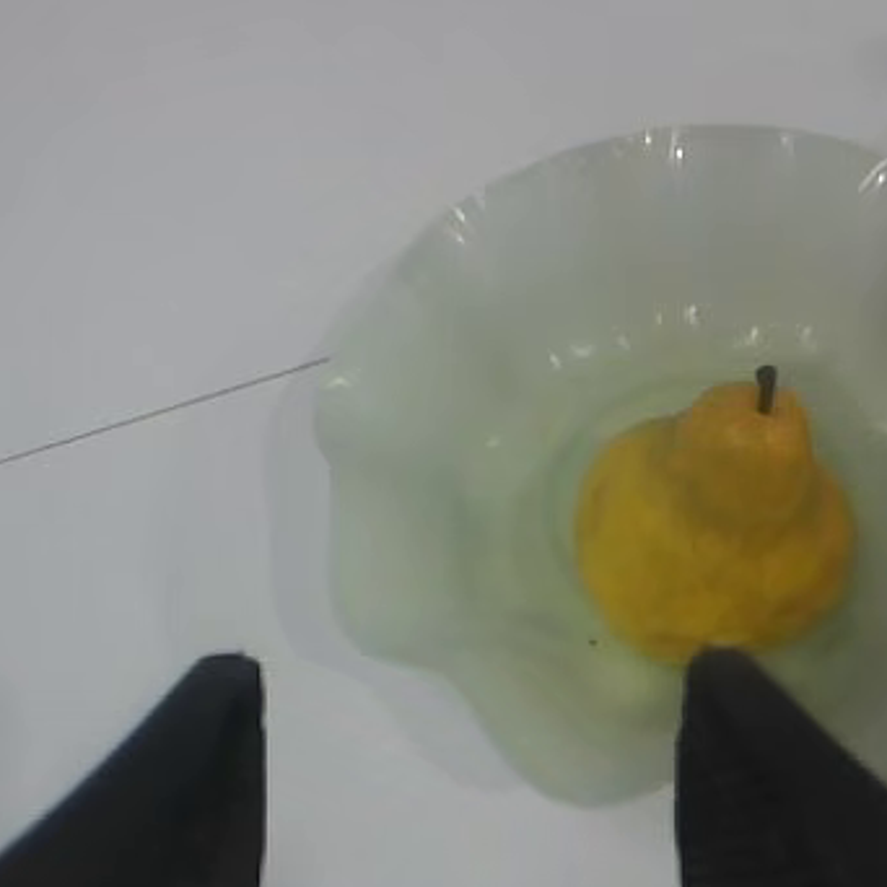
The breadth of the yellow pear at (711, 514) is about 7.0cm.
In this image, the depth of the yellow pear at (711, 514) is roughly 32.1cm.
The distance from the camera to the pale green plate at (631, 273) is 42.9cm.
